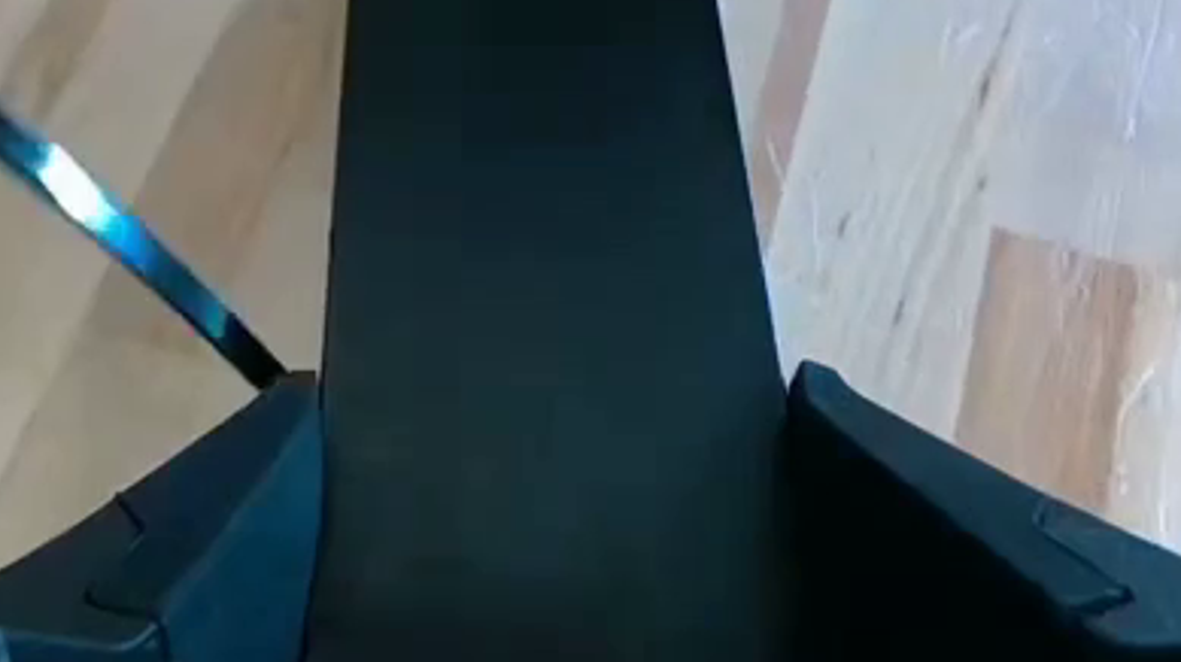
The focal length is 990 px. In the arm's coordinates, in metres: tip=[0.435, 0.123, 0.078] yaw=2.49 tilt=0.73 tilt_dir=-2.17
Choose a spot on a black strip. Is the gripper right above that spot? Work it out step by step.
Black strip: at (554, 590)
Where the gripper would land: (560, 425)
Error right in the picture ≈ -0.001 m
Error up in the picture ≈ -0.018 m
Picture right, in the arm's axes = (cos(yaw), sin(yaw)) = (cos(2.49), sin(2.49)) = (-0.795, 0.606)
Picture up, in the arm's axes = (-sin(yaw), cos(yaw)) = (-0.606, -0.795)
Move = error right * picture right + error up * picture up = -0.001 * (-0.795, 0.606) + (-0.018) * (-0.606, -0.795) = (0.012, 0.014) m
New position = tip + move = (0.435, 0.123) + (0.012, 0.014) = (0.447, 0.137) m
Distance to move = sqrt(0.012^2 + 0.014^2) = 0.018 m
Lined up (within 0.02 m)? 0.018 < 0.02, so yes
